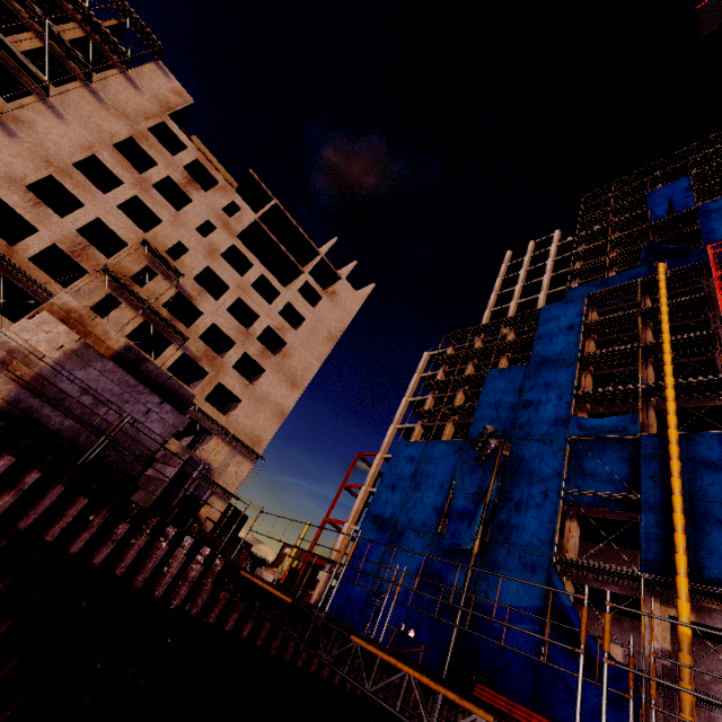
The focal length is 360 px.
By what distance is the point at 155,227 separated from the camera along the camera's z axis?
34906 mm

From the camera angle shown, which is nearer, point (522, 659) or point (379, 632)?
point (522, 659)

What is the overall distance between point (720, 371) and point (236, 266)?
42407mm

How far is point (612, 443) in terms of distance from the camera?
22844mm

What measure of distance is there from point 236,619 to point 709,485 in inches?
877

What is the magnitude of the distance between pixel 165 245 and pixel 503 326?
1386 inches

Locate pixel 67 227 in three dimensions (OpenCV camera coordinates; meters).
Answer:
(-22.81, -10.37, 28.02)

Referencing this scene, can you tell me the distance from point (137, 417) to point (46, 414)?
1.69 metres

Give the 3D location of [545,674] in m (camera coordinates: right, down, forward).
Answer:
(8.68, 14.73, 16.98)

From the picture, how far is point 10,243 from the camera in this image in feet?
104

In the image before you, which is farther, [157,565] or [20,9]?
[20,9]

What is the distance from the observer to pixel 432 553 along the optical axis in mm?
25172

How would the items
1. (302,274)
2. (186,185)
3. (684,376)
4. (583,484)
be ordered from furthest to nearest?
(302,274), (186,185), (684,376), (583,484)

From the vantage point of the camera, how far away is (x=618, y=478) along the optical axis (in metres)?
20.8

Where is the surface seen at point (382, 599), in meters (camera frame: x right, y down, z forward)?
(0.81, 8.81, 13.34)

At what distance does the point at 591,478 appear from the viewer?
22.3 meters

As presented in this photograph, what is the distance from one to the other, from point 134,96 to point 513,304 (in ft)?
159

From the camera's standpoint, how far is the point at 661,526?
18.0 metres

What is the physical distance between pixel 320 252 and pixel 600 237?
37.1m

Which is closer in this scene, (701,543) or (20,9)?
(701,543)

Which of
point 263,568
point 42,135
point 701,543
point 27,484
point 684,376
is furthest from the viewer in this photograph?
point 263,568

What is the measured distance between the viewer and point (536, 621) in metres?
18.6

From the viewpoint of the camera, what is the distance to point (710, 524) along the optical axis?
16.9 meters
